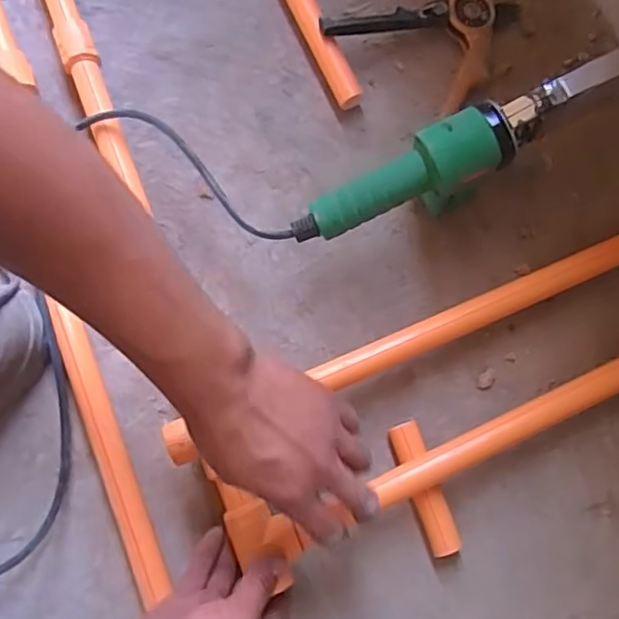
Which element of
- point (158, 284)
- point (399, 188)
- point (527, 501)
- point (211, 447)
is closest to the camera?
point (158, 284)

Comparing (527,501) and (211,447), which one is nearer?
(211,447)

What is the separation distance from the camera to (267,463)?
1.312 feet

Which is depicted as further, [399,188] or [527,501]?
[527,501]

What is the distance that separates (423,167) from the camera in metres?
0.490

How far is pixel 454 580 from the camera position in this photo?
53.4 cm

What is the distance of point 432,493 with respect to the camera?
530 mm

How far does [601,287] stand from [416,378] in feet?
0.632

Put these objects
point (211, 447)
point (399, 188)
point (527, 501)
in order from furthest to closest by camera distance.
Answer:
point (527, 501), point (399, 188), point (211, 447)

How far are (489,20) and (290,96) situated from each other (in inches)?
8.25

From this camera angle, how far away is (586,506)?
0.547m

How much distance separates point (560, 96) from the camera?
46.2cm

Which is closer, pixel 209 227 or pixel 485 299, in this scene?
pixel 485 299

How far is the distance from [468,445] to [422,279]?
0.515 ft

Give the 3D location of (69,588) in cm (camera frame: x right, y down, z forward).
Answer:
(-20.0, 23.2, 55.2)

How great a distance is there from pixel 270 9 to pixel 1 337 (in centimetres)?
40.1

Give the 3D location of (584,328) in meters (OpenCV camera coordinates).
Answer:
(0.251, 0.017, 0.572)

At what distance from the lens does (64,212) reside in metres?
0.313

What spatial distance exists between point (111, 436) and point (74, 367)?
2.68 inches

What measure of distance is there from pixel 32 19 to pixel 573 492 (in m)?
0.684

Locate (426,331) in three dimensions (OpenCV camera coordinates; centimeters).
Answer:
(9.8, 1.8, 53.1)

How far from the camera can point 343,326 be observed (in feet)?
1.901

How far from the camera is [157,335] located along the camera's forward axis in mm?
357
